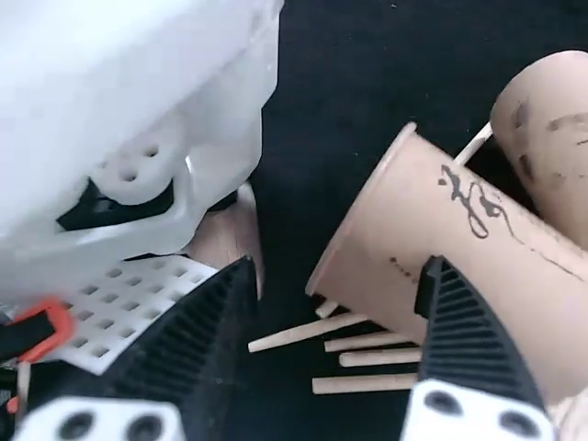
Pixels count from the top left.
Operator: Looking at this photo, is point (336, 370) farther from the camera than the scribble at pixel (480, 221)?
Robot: Yes
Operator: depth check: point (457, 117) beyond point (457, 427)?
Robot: Yes
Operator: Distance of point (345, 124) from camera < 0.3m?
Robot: Yes
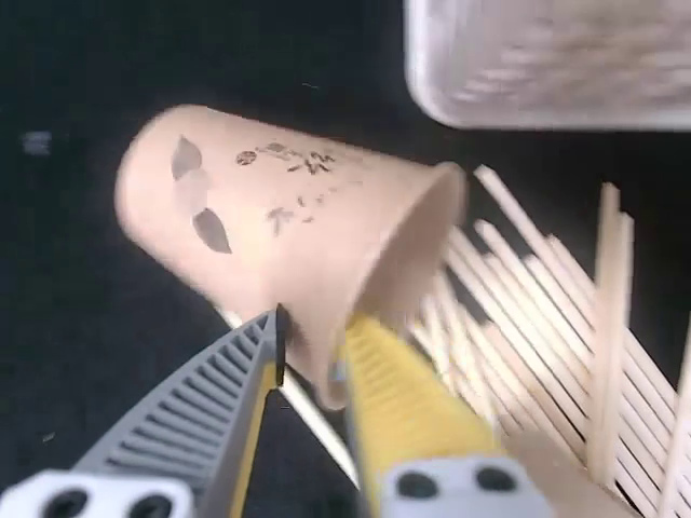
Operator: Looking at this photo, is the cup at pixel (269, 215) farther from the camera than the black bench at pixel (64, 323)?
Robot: No
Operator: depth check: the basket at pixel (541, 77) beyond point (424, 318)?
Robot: No
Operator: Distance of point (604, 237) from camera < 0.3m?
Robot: Yes
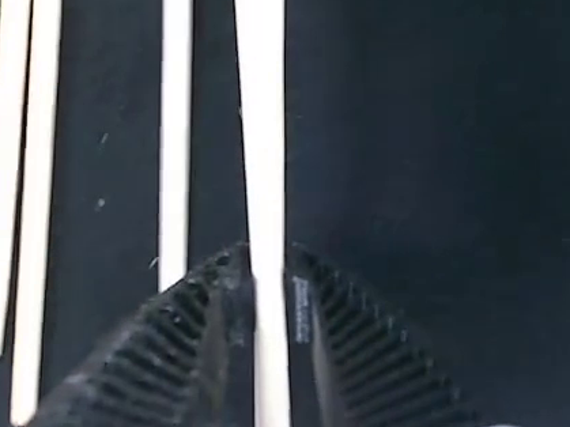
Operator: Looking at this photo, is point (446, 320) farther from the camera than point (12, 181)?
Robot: Yes
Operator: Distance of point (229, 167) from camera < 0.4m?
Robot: Yes
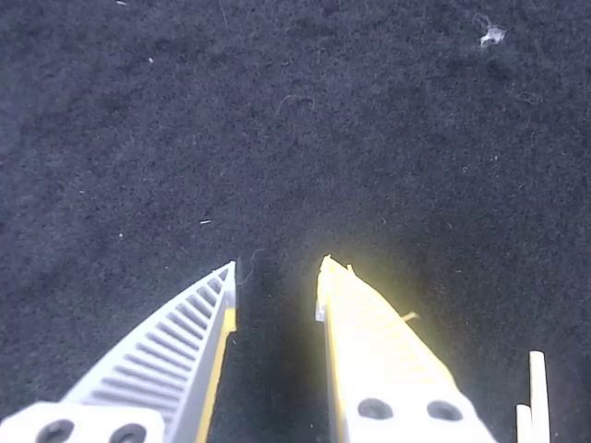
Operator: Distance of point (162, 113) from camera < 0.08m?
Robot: No
